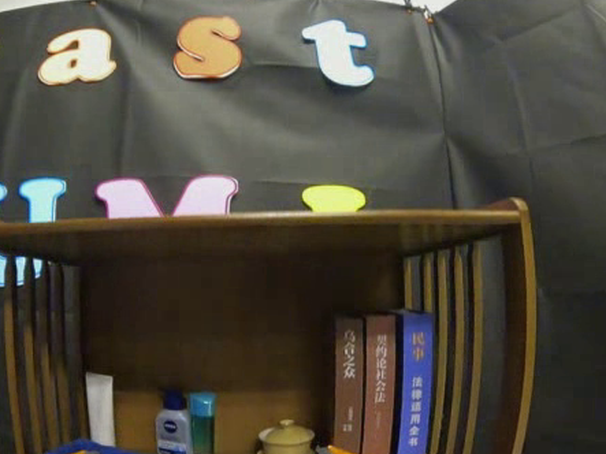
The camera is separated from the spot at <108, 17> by 49.1 in.
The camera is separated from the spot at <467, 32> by 55.8 in.
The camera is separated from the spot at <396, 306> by 28.8 in.
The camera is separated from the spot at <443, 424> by 21.2 in.
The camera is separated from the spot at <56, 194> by 39.5 in.
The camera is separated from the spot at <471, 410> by 18.2 in.
